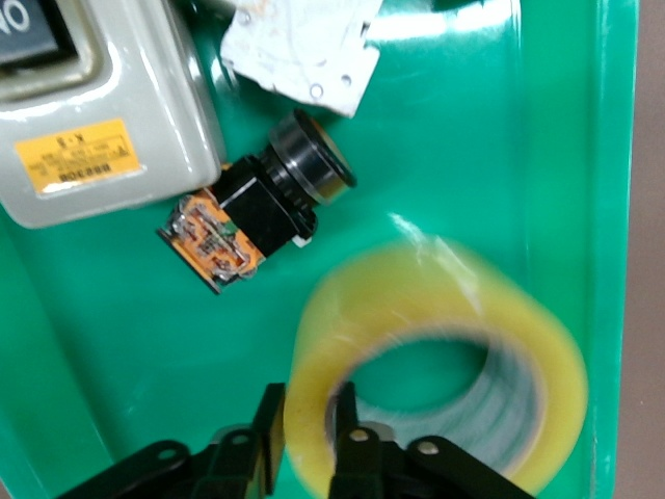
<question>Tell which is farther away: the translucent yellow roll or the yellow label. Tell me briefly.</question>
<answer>Looks like the translucent yellow roll.</answer>
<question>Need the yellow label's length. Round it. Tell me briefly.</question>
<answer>That's around 3 centimeters.</answer>
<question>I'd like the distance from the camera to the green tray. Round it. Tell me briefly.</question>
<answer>Roughly 18 centimeters from the viewpoint.</answer>
